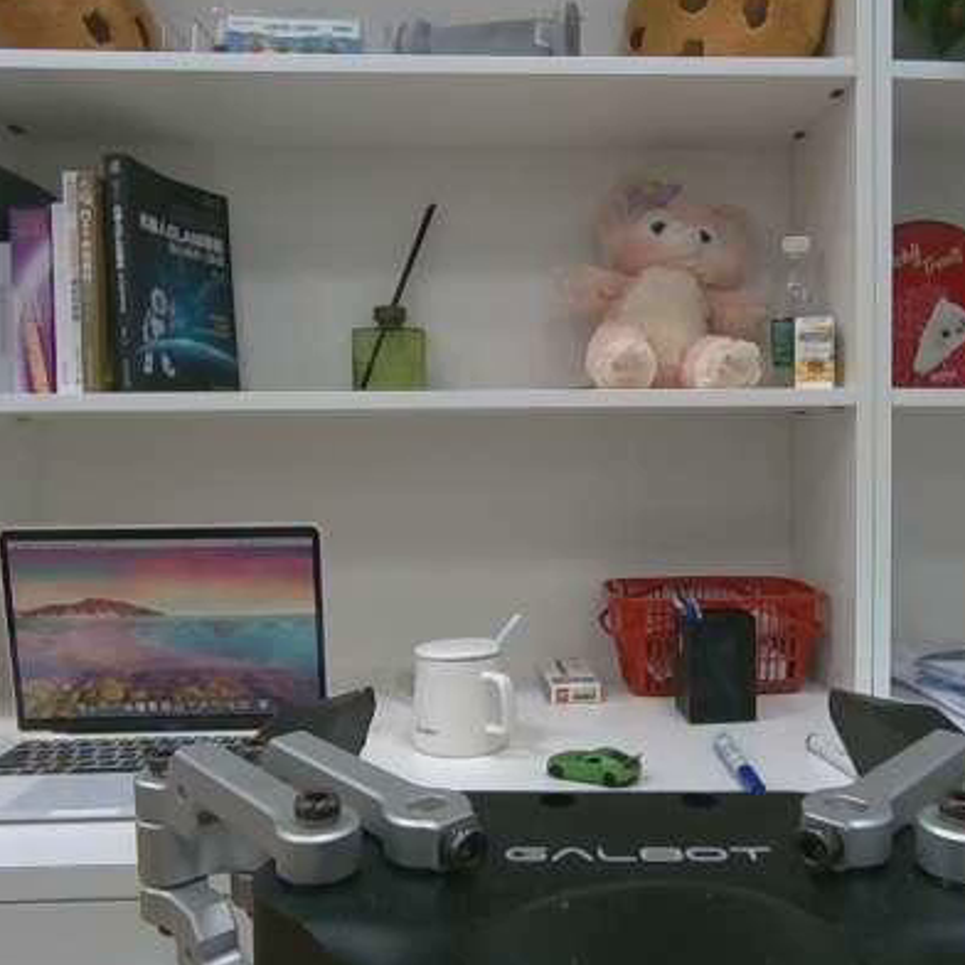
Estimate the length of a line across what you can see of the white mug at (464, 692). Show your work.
Real span ≈ 10.7 cm
Edges: (464, 638), (464, 756)
Span in pixels = 756 - 638 = 118 px
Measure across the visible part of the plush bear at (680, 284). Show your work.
Real span ≈ 22.2 cm
Edges: (567, 284), (744, 284)
Span in pixels = 744 - 567 = 177 px
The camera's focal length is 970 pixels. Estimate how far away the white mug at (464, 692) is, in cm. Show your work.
Depth = focal length × real span / span in pixels = 970 × 10.7 / 118 = 88.0 cm
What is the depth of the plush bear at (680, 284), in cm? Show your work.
Depth = focal length × real span / span in pixels = 970 × 22.2 / 177 = 121.7 cm
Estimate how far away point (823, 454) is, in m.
1.128
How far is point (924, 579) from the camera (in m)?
1.269
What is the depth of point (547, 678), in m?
1.101
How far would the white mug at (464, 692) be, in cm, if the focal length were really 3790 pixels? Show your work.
Depth = focal length × real span / span in pixels = 3790 × 10.7 / 118 = 343.7 cm
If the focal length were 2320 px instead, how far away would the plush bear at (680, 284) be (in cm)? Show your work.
Depth = focal length × real span / span in pixels = 2320 × 22.2 / 177 = 291.0 cm
